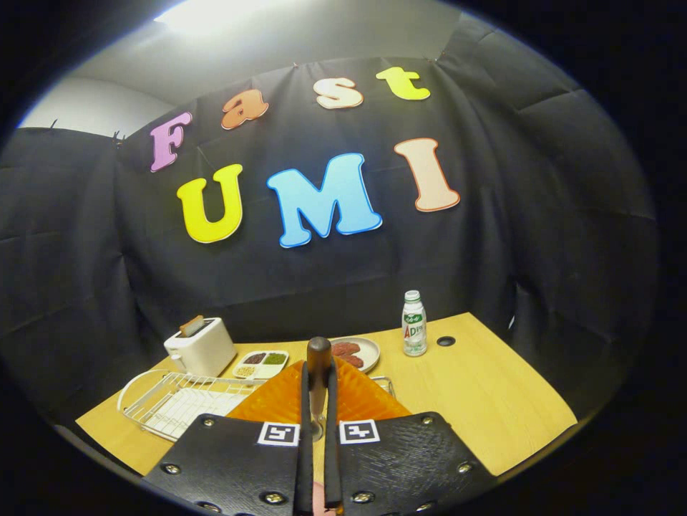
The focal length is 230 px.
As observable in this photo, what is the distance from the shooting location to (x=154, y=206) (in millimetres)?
746

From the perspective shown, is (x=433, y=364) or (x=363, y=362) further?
(x=363, y=362)

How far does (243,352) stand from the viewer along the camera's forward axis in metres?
0.681

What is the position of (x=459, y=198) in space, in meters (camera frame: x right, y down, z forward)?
(0.393, -0.229, 0.702)

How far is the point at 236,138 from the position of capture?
723mm

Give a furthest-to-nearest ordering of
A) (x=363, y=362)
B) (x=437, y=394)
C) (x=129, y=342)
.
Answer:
1. (x=129, y=342)
2. (x=363, y=362)
3. (x=437, y=394)

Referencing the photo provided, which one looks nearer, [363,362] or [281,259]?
[363,362]

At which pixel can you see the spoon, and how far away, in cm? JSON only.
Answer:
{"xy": [318, 355], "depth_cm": 10.8}

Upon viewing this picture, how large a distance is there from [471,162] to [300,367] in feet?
2.926

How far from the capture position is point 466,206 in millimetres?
701

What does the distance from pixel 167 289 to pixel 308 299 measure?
0.615 metres

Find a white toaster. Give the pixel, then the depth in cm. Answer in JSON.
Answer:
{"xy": [201, 346], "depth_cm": 49.5}

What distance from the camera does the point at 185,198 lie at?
0.738 meters

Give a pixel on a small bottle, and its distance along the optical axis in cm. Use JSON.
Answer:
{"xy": [413, 324], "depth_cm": 51.2}

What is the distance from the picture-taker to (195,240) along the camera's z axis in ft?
2.455

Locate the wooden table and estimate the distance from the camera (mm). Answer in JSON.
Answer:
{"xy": [484, 401], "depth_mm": 294}

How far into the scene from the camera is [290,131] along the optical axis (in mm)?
716

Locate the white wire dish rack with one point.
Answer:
(169, 405)

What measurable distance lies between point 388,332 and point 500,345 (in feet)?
1.191

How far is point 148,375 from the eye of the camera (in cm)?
49.4

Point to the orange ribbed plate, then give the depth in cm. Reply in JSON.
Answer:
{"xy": [276, 405], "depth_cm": 8.0}

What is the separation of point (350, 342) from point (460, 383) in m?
0.350

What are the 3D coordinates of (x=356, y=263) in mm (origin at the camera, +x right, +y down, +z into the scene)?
(40, 19, 732)
